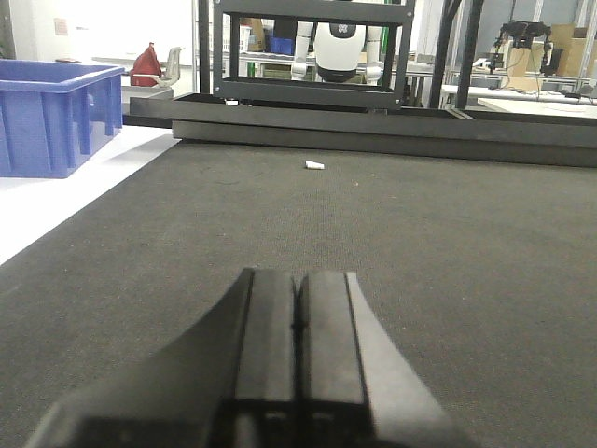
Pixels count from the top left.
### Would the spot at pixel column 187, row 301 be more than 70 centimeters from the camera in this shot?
No

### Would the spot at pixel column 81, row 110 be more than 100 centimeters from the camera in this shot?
No

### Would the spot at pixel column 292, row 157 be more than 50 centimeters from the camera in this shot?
Yes

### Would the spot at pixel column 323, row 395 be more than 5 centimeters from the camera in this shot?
Yes

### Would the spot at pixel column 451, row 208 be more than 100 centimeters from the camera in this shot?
No

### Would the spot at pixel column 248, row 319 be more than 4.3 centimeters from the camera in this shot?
Yes

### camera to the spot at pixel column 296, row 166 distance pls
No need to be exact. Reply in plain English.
I'd say 82 centimeters.

